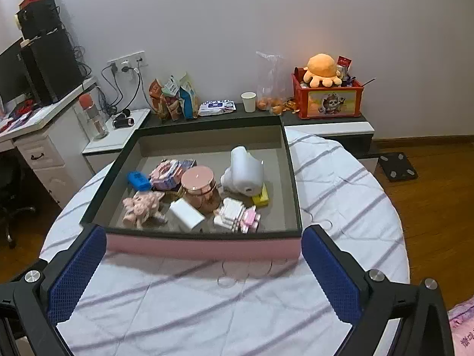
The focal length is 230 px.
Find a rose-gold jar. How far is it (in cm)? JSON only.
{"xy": [201, 195], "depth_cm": 30.0}
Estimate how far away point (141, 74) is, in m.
1.25
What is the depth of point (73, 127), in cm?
110.5
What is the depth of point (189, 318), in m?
0.21
